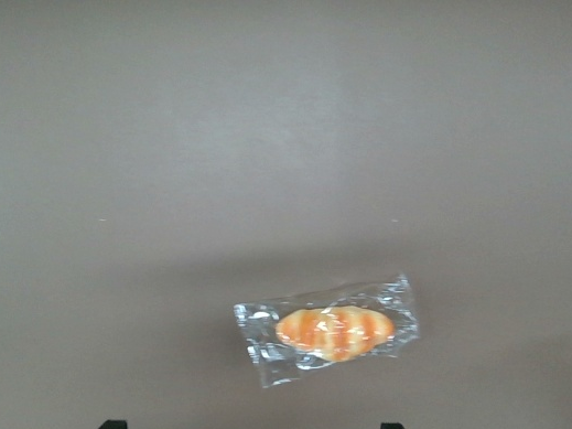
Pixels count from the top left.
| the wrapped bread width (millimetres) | 81 |
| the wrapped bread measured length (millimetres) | 199 |
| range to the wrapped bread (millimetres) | 471 |
